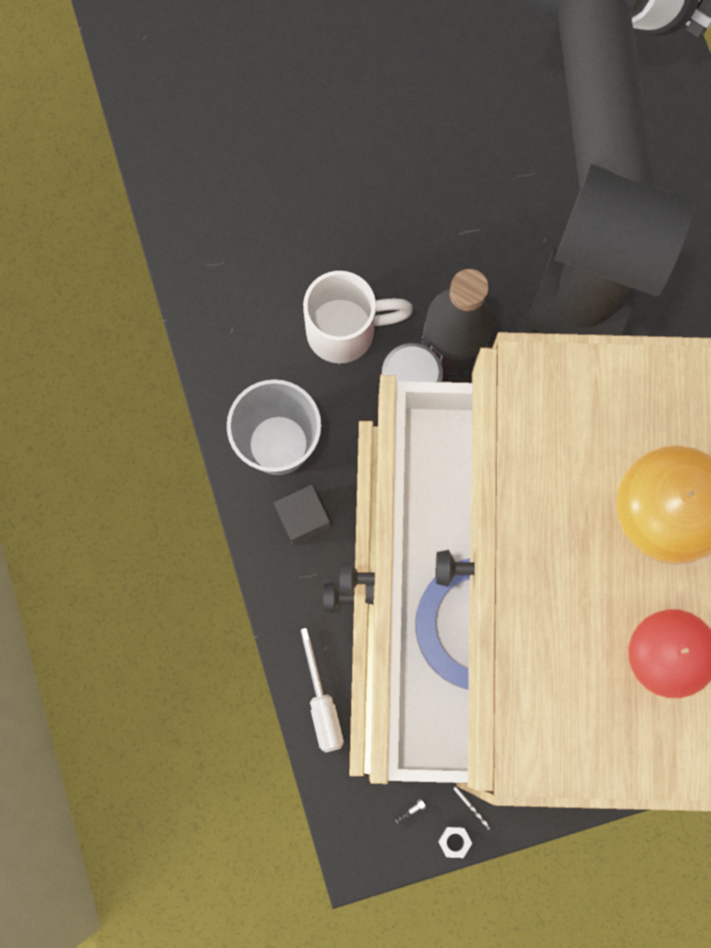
* **the nut near <465, 845> to pixel <524, 513> depth separation:** 1 ft
* **farther item, the cup near <274, 426> vs pixel <224, 895>:** pixel <224, 895>
* **distant one of pixel <318, 454>, pixel <514, 666>:** pixel <318, 454>
* **depth of the mug near <345, 315>:** 5 ft
* **the bottle near <459, 326> depth estimate:** 4 ft
